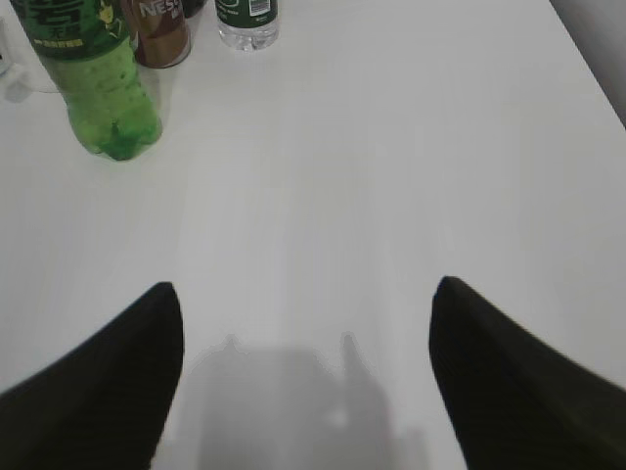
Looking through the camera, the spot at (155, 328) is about 9.9 cm away.
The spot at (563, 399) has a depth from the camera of 7.0 cm.
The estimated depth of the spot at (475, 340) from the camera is 9.5 cm.
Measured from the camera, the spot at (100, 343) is 8.8 cm away.
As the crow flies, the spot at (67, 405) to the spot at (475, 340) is 7.2 cm.
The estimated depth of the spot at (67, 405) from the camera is 7.0 cm.
